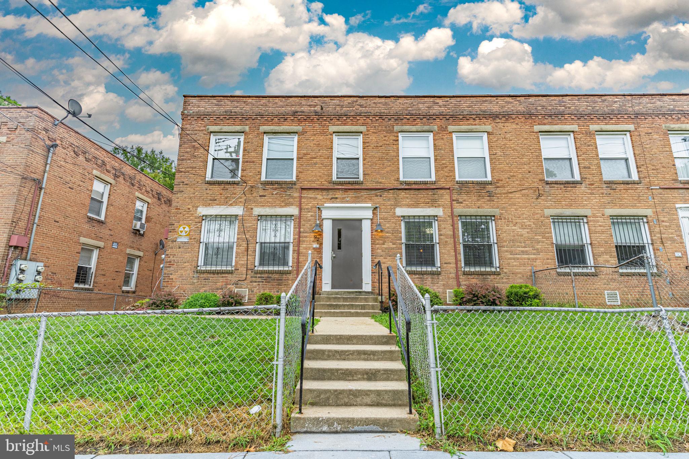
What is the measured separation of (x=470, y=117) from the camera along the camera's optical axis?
1134 centimetres

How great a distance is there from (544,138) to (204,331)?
11.7m

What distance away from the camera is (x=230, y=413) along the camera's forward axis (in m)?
3.86

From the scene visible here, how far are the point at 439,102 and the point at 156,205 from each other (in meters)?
14.4

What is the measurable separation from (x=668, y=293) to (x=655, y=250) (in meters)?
1.32

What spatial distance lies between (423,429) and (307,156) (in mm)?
8980

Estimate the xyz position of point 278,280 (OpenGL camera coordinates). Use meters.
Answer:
(-2.01, -1.55, -10.16)

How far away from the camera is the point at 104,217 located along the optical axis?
13.8 metres

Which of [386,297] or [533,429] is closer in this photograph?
[533,429]

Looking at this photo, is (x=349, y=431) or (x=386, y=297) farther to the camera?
(x=386, y=297)

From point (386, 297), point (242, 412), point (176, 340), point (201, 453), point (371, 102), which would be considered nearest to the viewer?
point (201, 453)

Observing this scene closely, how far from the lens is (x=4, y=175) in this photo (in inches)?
416

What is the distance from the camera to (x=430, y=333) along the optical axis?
3.69m

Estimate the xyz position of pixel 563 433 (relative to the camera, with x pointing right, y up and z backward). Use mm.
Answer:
(2313, -2155, -3533)

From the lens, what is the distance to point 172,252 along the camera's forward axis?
408 inches

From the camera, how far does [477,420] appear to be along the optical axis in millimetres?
3713

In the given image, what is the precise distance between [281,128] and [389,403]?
945cm

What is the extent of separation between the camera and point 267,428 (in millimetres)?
3578

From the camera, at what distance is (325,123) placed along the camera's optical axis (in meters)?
11.3

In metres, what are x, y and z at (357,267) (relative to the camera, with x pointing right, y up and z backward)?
(0.41, -1.15, -10.21)

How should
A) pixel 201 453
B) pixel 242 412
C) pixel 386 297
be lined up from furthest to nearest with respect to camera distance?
pixel 386 297, pixel 242 412, pixel 201 453

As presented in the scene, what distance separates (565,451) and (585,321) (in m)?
5.32

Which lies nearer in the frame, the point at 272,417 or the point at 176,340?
the point at 272,417
